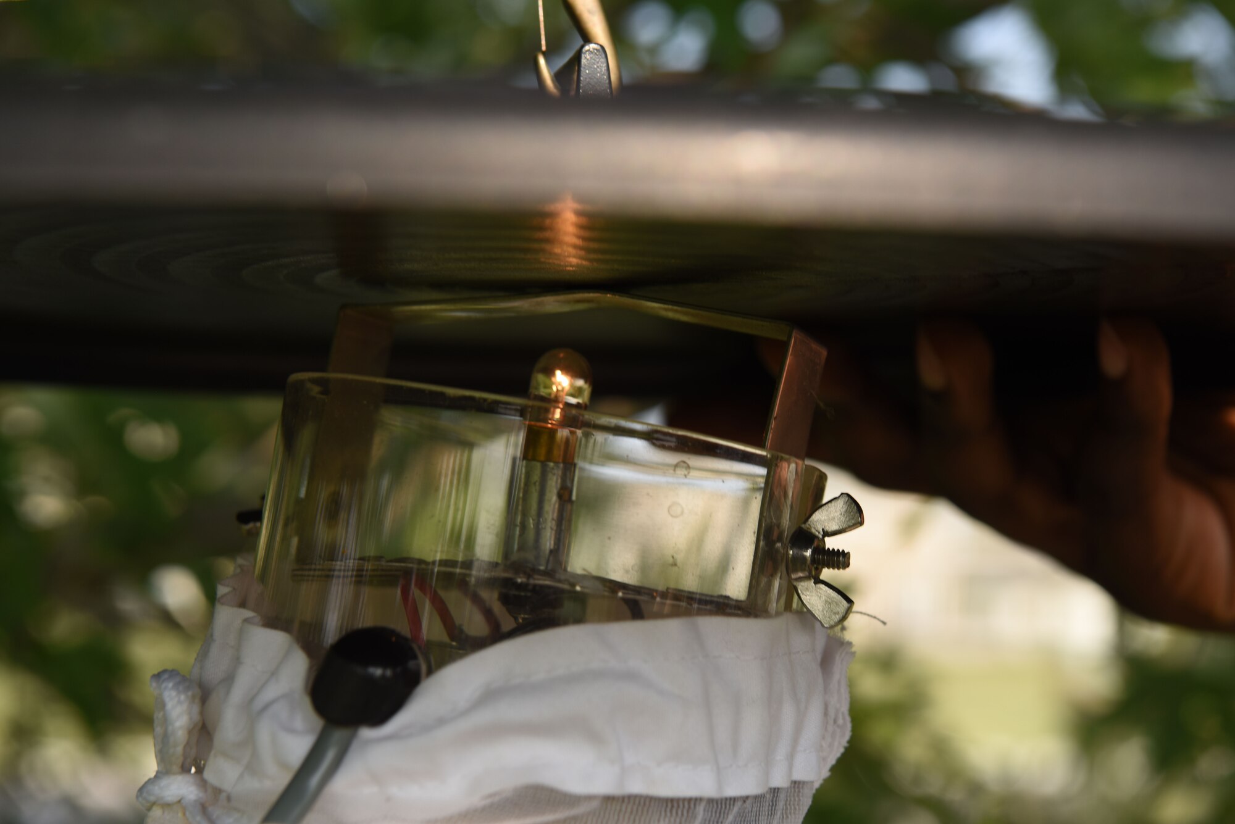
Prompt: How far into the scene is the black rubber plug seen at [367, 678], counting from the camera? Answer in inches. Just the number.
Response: 9.8

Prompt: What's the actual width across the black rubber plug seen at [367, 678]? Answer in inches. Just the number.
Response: 0.7

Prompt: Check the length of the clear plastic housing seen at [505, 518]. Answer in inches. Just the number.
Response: 3.5

